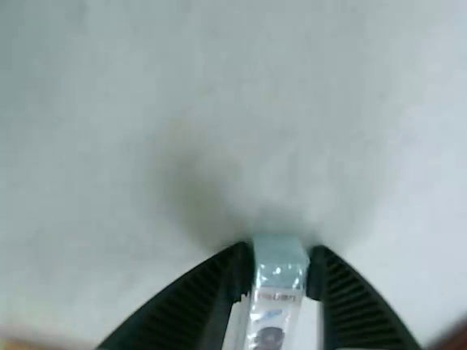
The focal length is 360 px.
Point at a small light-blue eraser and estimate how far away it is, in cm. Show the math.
Pixel: (275, 292)
Edge pixels: (247, 309), (298, 317)
Apparent span = sqrt((298 - 247)**2 + (317 - 309)**2) = 52 px
Actual span ~ 1.7 cm
Depth = focal length * actual span / apparent span = 360 * 1.7 / 52 = 11.8 cm
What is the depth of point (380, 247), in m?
0.133
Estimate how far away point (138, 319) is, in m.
0.092
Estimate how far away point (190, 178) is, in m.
0.114
